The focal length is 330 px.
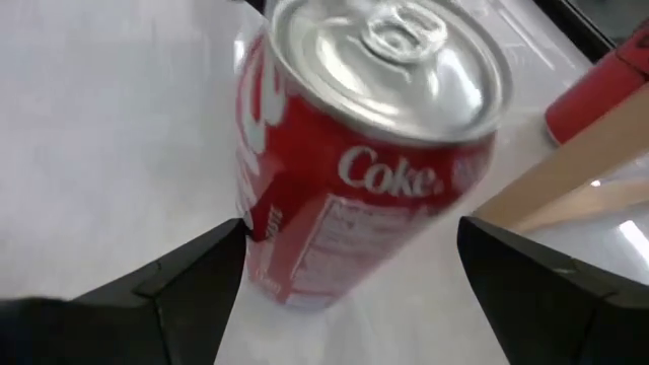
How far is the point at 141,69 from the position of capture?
0.21m

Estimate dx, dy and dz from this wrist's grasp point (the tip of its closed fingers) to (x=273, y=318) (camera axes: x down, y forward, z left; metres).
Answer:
(0.045, 0.045, 0.034)

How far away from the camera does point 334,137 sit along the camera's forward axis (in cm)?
6.4

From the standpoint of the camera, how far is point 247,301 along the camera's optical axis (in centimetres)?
15.5

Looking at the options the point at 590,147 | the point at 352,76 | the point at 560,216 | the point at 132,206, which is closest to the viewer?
the point at 352,76

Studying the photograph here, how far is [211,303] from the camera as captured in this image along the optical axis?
8.2 cm

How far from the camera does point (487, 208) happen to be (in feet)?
0.63

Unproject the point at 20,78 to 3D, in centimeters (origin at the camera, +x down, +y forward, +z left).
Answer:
(-6.0, 19.0, 17.6)

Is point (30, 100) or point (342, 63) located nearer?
point (342, 63)

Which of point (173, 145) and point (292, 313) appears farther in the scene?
point (173, 145)

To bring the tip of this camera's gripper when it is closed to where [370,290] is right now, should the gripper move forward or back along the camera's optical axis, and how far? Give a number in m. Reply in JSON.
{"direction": "forward", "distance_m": 0.063}

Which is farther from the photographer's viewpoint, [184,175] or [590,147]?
[184,175]

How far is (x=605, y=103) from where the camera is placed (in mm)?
223

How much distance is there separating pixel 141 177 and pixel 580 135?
210 mm

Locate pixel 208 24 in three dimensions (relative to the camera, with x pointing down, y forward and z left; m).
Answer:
(-0.121, 0.251, 0.089)

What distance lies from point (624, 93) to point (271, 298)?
0.827 ft

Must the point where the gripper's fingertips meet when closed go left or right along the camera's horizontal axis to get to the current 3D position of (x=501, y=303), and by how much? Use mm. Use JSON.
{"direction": "right", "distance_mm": 35}

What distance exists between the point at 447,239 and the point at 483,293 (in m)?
0.11

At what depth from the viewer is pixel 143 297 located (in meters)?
0.06

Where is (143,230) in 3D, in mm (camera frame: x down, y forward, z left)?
(24, 161, 89)

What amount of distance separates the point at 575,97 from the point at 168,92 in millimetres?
286

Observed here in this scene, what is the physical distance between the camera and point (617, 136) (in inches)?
5.00

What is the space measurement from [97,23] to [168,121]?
3.96 inches

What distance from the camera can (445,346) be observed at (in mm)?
165

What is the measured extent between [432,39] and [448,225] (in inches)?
6.01

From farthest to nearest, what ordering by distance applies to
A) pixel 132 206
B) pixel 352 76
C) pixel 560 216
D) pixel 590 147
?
pixel 560 216 > pixel 132 206 > pixel 590 147 > pixel 352 76

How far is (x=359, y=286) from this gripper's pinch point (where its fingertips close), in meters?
0.07
